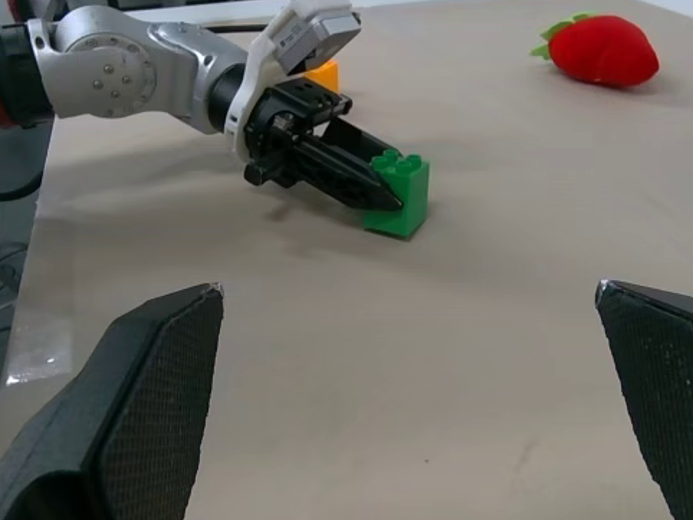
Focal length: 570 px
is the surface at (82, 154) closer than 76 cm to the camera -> Yes.
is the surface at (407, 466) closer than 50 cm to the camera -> Yes.
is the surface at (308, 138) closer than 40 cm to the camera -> Yes.
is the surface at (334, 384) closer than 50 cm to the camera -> Yes.
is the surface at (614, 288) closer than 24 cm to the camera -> Yes.
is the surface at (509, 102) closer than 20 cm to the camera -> No.
